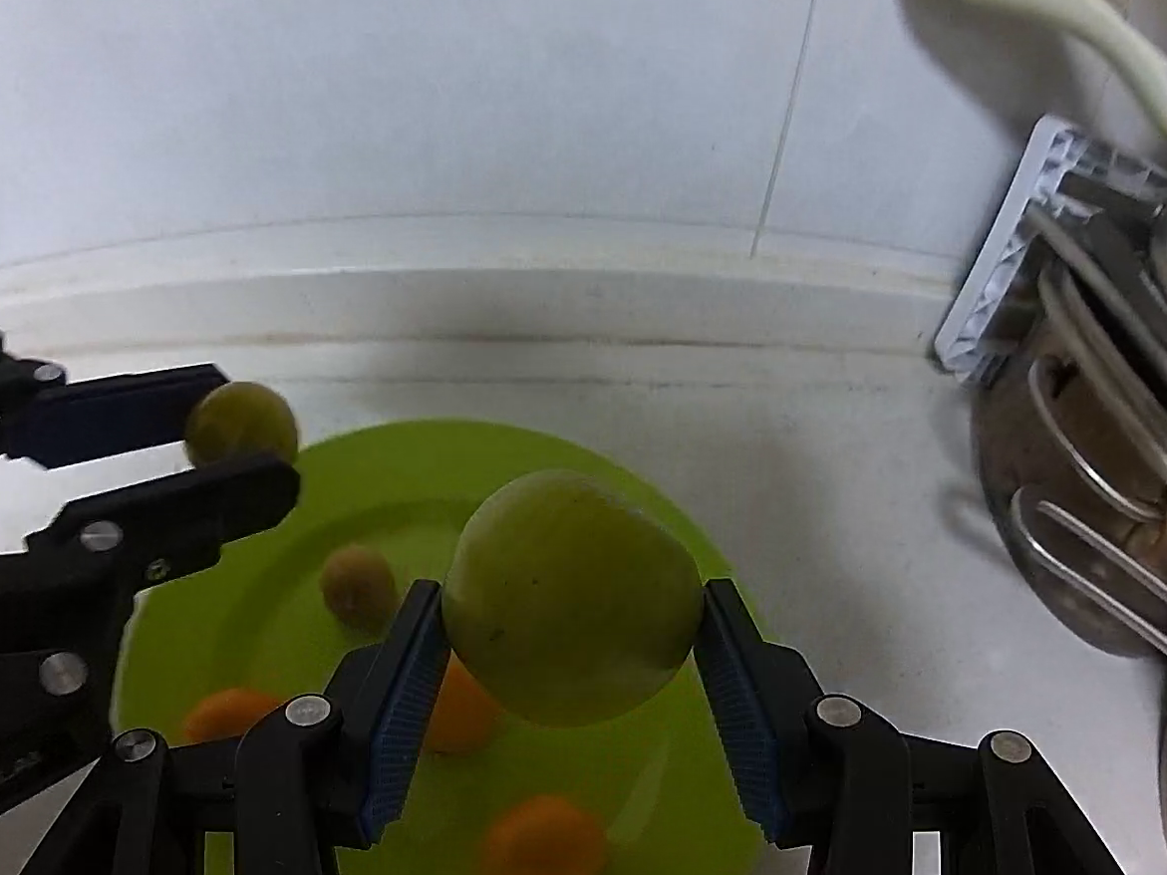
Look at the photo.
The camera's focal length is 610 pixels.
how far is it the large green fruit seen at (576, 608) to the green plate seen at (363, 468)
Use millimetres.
159 millimetres
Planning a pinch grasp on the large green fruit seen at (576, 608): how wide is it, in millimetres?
47 millimetres
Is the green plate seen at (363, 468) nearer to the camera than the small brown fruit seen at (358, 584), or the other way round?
the small brown fruit
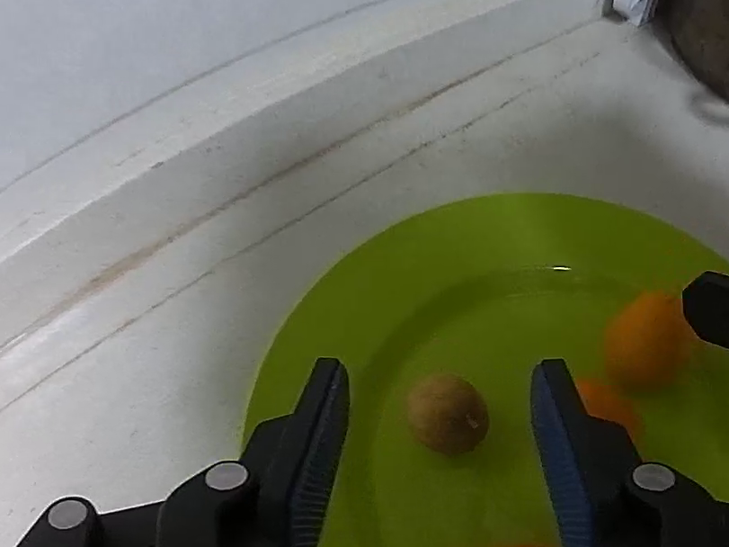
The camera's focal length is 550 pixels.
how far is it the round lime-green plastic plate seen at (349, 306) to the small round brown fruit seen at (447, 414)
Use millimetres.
58 millimetres
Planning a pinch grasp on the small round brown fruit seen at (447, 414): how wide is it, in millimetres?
27 millimetres
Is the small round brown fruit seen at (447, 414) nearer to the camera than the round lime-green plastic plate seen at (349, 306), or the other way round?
the small round brown fruit
